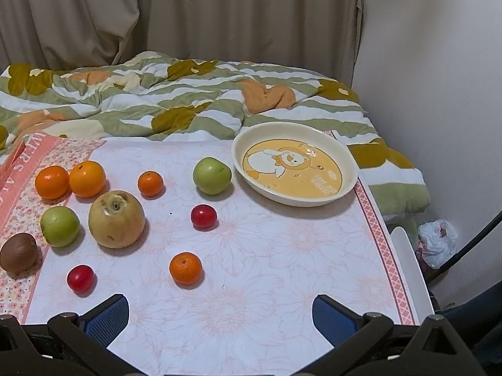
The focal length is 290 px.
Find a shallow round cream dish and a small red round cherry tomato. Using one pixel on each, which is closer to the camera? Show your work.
Shallow round cream dish: at (294, 164), depth ≈ 45.4 cm
Small red round cherry tomato: at (202, 215), depth ≈ 36.3 cm
Compare the depths: 36.3 < 45.4
Answer: small red round cherry tomato
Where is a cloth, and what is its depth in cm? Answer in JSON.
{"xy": [157, 96], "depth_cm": 99.8}
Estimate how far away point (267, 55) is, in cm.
134.3
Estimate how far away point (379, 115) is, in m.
1.075
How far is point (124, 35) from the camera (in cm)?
111.0
